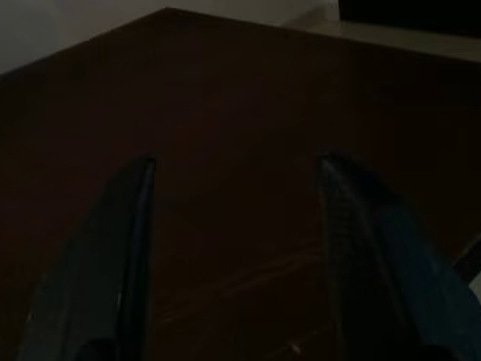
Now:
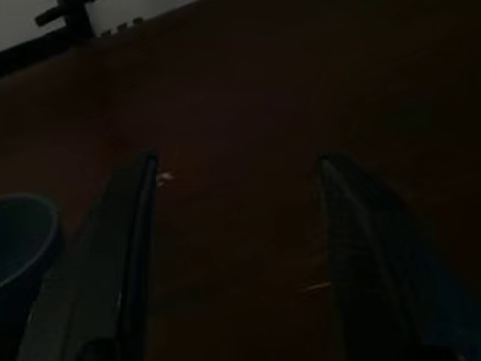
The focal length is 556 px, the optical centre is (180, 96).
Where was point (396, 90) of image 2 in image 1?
[163, 191]
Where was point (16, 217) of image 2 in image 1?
out of view
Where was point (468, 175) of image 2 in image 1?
[201, 302]
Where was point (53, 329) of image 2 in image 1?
on the gripper
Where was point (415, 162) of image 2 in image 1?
[157, 284]
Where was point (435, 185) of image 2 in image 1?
[168, 315]
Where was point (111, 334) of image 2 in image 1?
on the gripper
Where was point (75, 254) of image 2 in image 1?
on the gripper
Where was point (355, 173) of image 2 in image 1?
on the gripper
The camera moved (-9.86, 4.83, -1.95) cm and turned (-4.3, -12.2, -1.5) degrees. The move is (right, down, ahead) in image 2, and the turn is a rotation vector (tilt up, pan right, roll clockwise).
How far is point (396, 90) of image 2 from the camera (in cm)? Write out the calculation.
Same point in image 1: (163, 191)
Lens distortion: small
Without the rotation = (163, 191) rotated by (4.3, 12.2, 1.5) degrees = (280, 151)
Disparity in x = 280 - 396 = -116 px
Pixels from centre = 280 - 180 = 100 px
Depth = (focal length · move right - pixels from centre · move ahead) / disparity = (556 · (-9.86) - 100 · (-1.95)) / (-116) = (-5482.16 - (-195)) / (-116) = -5287.16 / (-116) = 45.6 cm
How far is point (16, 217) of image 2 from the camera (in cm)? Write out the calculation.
Same point in image 1: out of view, so can't triangulate
Estimated depth ≈ 35.7 cm
